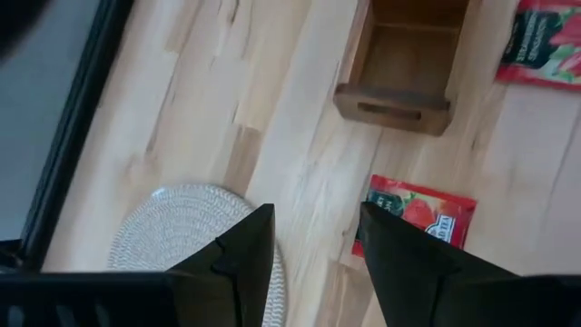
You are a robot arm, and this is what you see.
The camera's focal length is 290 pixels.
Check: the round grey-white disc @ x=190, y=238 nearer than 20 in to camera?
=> Yes.
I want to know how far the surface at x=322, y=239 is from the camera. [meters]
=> Roughly 0.25 m.
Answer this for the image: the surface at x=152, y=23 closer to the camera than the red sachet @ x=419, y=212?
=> No.
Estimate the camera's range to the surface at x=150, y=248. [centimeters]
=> Roughly 29 cm.
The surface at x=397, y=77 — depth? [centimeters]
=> Roughly 24 cm.
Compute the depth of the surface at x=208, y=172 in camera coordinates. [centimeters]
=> Roughly 29 cm.
